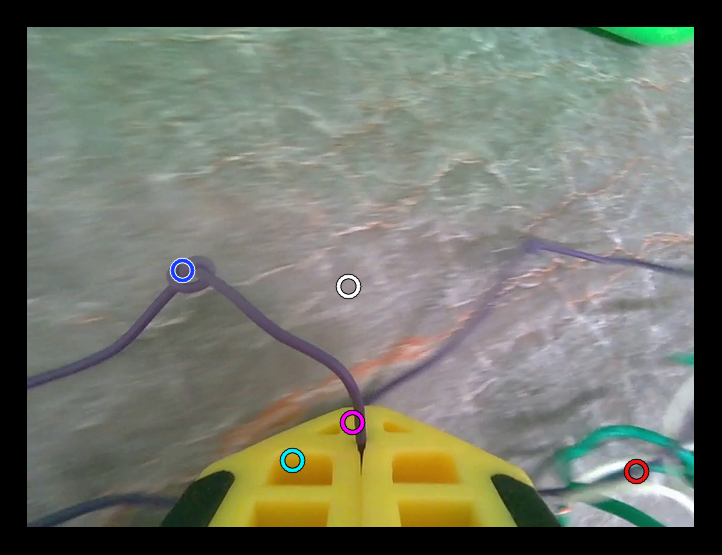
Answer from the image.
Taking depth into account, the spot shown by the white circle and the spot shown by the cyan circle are 4.1 cm apart.
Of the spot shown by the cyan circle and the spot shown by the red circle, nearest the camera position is the spot shown by the cyan circle.
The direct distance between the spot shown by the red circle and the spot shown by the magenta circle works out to 9.7 cm.
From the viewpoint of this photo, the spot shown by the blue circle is 8.6 cm away.
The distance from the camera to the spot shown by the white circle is 9.8 cm.
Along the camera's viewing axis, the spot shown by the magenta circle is 8.3 cm out.
